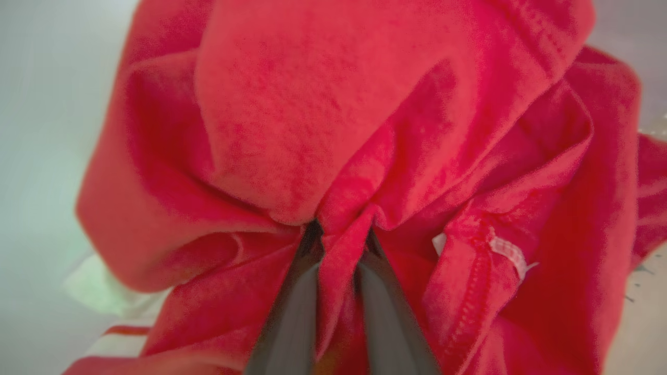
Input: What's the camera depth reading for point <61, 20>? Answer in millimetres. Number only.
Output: 80
